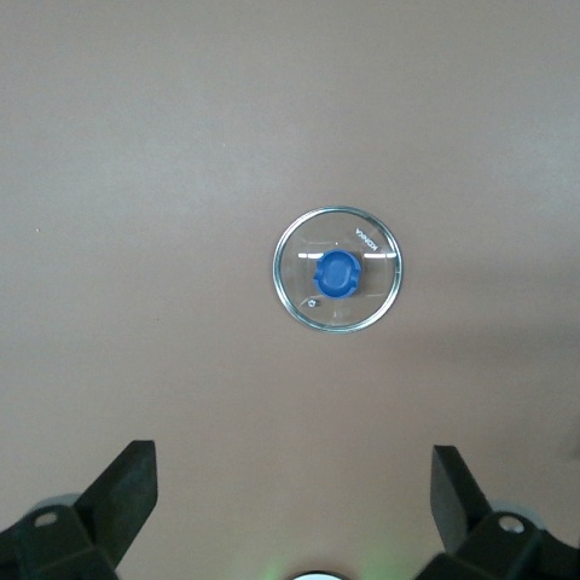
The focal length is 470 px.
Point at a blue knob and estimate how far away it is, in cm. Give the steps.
Location: (337, 274)
Edge pixels: (332, 297), (343, 250)
Size in the image = sqrt((343 - 332)**2 + (297 - 250)**2) = 48 px
Actual size ~ 5.9 cm
Distance from the camera = focal length * actual size / size in the image = 470 * 5.9 / 48 = 57.8 cm
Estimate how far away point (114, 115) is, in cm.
61.4
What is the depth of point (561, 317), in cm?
63.7
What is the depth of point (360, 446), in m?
0.679
